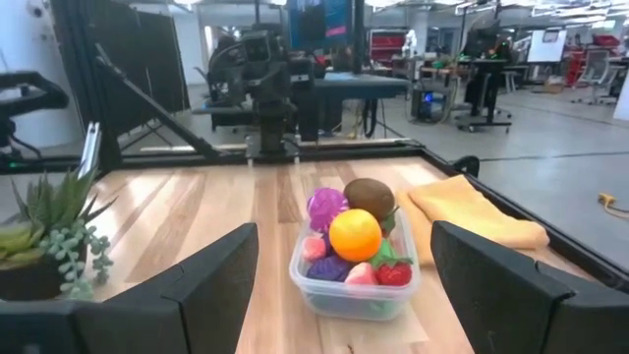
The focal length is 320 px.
The strawberry at pixel (394, 271) or the produce at pixel (368, 193), which one's closer? Answer: strawberry
How far is the tupperware at pixel (371, 303) from the strawberry at pixel (394, 271)? (Unit: centimeters) No need to be exact. Leave out the unit. Answer: 4
